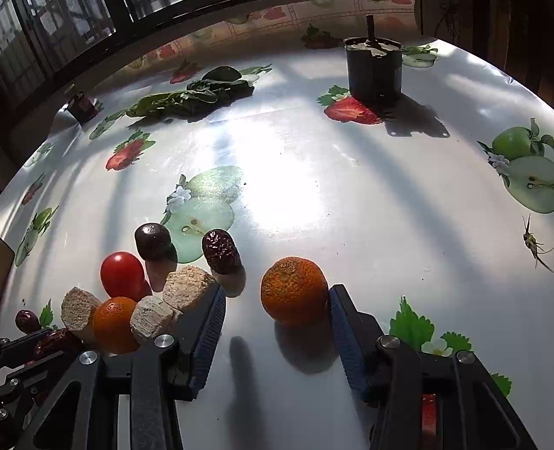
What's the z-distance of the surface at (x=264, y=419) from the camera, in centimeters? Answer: Maybe 10 cm.
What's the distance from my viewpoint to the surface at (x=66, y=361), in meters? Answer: I'd estimate 0.11 m.
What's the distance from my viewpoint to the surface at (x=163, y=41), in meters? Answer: Close to 0.88 m.
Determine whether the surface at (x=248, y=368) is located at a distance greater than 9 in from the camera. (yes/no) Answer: No.
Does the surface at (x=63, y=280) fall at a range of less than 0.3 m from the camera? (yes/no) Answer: Yes.
